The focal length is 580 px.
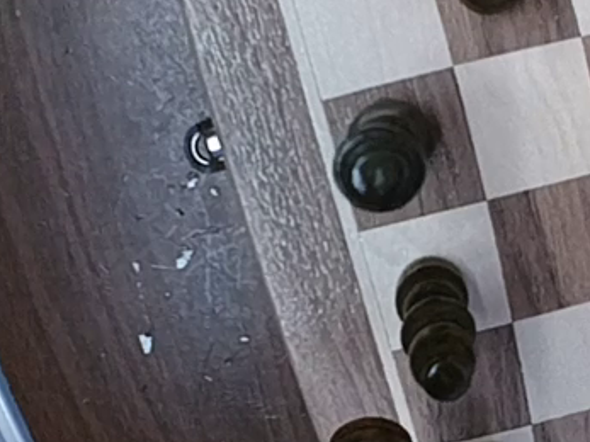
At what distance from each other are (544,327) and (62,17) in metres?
0.158

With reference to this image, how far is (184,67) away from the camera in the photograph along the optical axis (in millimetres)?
153

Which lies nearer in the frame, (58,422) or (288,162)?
(288,162)

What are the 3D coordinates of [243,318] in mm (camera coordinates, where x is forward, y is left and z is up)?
(168, 15, -29)

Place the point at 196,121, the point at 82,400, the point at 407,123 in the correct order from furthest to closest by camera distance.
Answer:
1. the point at 82,400
2. the point at 196,121
3. the point at 407,123

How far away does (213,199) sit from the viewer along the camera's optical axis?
0.528 ft

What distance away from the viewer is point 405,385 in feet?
0.449

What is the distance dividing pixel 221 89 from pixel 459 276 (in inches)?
2.66

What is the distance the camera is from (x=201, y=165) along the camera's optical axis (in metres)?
0.159

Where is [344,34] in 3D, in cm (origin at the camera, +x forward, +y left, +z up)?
(12.0, -1.0, 4.0)

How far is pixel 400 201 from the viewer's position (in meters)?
0.082

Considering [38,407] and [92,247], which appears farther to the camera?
[38,407]

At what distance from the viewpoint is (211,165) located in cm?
15.8

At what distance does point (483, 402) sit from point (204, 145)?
10.0cm

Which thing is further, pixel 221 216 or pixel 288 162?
pixel 221 216

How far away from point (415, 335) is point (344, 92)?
0.055 metres

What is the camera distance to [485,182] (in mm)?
122

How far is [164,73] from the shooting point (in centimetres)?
15.5

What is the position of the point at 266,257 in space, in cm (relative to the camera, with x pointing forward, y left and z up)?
(13.6, 0.7, -0.9)

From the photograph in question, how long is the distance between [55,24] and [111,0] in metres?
0.020

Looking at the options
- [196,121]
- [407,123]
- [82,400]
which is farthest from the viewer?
[82,400]

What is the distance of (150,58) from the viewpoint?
0.507ft

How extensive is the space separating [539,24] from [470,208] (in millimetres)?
44
